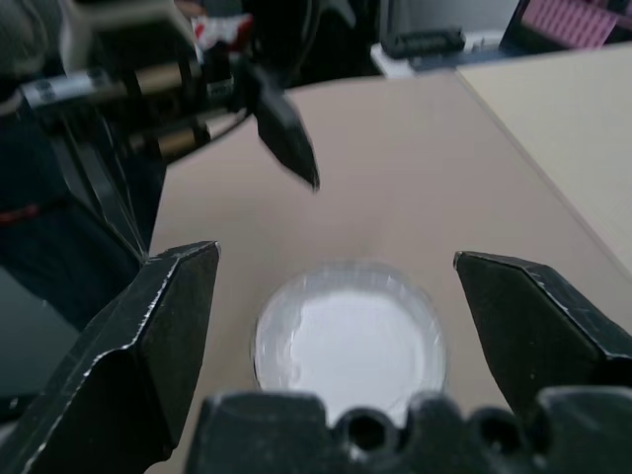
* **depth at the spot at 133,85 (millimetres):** 173
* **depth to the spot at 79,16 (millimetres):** 153
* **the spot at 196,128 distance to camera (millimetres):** 205
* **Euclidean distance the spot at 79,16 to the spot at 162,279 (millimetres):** 141
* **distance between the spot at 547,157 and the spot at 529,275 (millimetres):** 416
